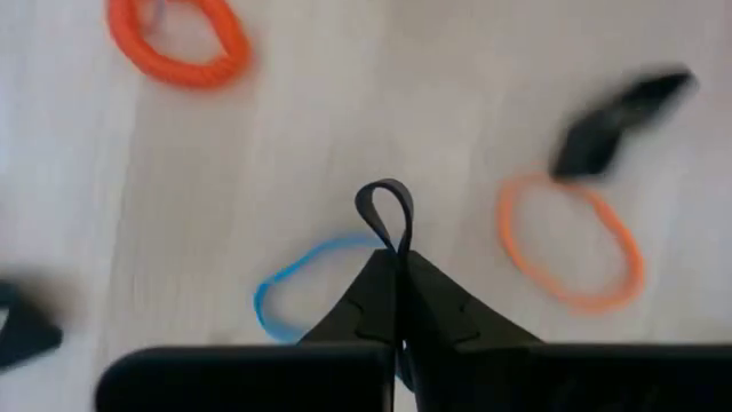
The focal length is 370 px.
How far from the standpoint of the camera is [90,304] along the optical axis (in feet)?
0.514

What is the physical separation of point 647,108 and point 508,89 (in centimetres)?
5.3

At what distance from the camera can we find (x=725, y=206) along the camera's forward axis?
15.9 cm

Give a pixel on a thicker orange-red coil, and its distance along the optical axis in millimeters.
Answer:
[178,40], 150 millimeters

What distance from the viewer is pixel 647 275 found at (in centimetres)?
16.0

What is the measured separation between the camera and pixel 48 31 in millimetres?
150

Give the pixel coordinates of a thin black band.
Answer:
[386,214]

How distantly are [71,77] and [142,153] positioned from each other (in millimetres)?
42

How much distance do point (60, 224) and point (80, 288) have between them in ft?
0.093

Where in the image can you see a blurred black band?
(618, 119)

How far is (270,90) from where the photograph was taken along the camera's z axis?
6.03 inches

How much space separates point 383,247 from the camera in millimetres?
159

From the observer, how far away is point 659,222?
0.159 metres

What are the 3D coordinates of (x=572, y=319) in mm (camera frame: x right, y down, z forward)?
(91, 50, 161)

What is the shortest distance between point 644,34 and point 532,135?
6.3cm

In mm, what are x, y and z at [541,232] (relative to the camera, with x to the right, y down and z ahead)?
(76, 12, 158)

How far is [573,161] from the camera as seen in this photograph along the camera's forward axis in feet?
0.497
